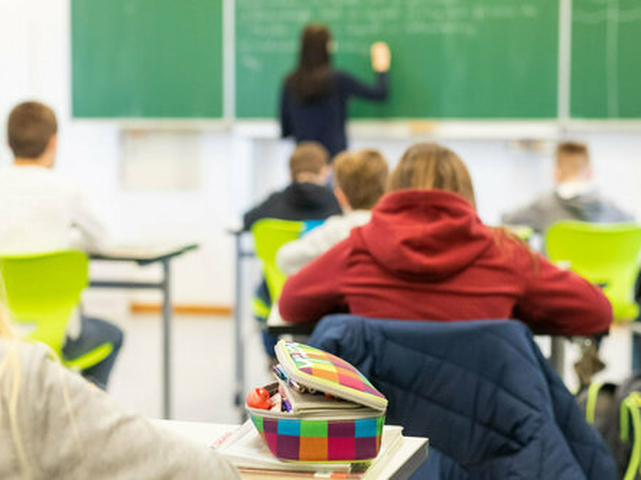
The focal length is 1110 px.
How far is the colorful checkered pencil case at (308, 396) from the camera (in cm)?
134.5
